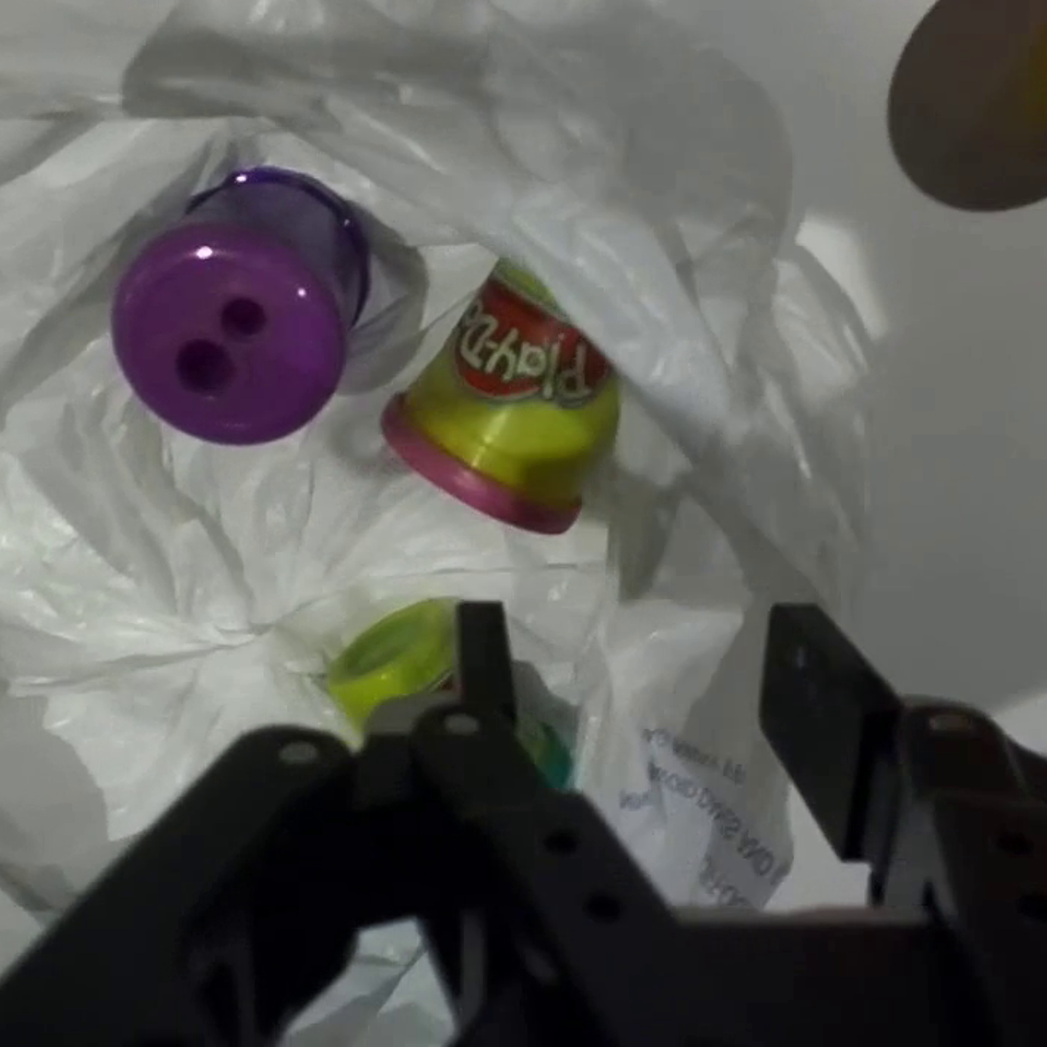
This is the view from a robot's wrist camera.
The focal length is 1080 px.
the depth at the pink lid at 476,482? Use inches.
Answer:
Maybe 9.0 inches.
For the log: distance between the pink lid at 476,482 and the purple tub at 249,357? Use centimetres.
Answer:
Close to 5.5 centimetres.
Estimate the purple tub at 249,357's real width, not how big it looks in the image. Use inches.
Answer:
I'd estimate 1.7 inches.
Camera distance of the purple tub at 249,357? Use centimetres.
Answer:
It's roughly 20.7 centimetres from the lens.
